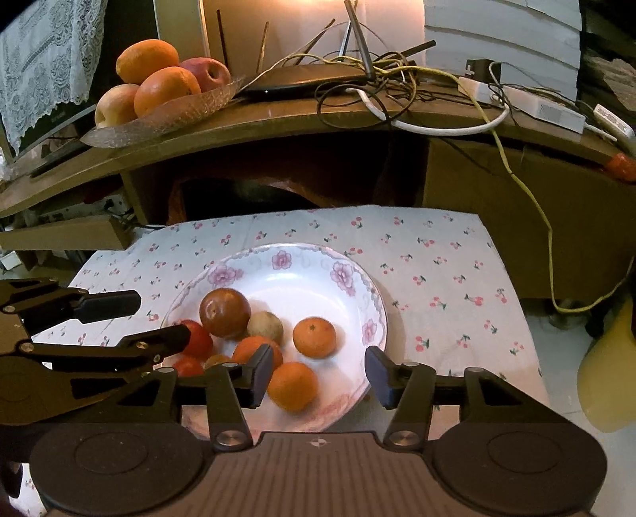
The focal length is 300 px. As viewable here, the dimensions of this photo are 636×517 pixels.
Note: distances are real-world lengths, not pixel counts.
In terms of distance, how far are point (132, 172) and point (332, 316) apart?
34.8 cm

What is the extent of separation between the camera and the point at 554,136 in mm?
242

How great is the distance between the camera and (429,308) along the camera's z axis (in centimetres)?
24.2

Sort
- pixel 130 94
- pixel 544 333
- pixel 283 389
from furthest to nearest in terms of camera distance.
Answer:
pixel 544 333
pixel 130 94
pixel 283 389

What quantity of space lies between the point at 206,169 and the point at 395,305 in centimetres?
33.8

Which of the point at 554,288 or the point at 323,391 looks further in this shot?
the point at 554,288

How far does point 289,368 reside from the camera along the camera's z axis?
0.18 metres

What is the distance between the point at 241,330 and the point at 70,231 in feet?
1.37

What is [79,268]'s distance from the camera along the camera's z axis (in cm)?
57.4

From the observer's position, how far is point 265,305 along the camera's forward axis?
258 mm

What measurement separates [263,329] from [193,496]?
0.18m

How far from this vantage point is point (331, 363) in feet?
0.70

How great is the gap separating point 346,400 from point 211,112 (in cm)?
34.9

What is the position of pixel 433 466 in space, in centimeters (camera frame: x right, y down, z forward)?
(2.2, 3.7, 4.6)

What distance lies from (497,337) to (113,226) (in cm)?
47.8

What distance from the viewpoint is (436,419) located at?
0.579ft

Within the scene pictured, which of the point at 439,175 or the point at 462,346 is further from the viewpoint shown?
the point at 439,175

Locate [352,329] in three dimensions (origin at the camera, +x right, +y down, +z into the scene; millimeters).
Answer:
(25, 38, 224)

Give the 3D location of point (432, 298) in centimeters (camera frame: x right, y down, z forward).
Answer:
(9.9, 1.6, 24.8)

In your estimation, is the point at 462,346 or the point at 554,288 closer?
the point at 462,346

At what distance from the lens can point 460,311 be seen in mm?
234

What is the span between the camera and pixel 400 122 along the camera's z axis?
0.26 m

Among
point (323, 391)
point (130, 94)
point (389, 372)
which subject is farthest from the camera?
point (130, 94)
